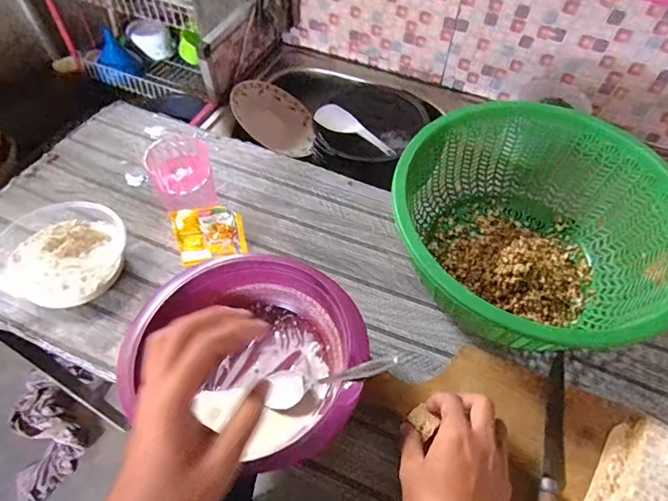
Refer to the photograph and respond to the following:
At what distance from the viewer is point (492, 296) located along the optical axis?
0.54 meters

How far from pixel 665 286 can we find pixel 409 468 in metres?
0.33

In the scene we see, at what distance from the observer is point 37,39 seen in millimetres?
1656

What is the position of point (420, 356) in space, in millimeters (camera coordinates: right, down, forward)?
(102, 125, 506)

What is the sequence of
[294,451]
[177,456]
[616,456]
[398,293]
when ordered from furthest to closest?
[398,293] > [616,456] > [294,451] > [177,456]

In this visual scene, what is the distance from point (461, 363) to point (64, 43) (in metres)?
1.96

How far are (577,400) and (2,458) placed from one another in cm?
132.9

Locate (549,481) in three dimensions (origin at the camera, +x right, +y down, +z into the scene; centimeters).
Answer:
(20.3, 21.7, 40.0)

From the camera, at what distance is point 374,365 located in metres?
0.39

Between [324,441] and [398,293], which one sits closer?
[324,441]

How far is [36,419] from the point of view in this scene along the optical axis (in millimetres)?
1136

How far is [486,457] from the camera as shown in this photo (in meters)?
0.35

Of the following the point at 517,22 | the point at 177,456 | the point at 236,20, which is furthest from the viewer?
the point at 236,20

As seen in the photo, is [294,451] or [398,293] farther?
[398,293]

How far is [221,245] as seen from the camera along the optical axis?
0.58 meters

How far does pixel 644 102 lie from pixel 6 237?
105.5 cm

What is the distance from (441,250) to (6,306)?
1.793ft

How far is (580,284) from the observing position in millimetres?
550

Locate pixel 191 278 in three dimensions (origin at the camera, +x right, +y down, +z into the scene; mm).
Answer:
(-157, 31, 477)

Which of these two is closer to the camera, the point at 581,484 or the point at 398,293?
the point at 581,484

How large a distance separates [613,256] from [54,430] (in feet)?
4.28

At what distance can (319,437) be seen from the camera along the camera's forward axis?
1.232ft

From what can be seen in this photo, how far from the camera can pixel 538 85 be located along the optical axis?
33.84 inches
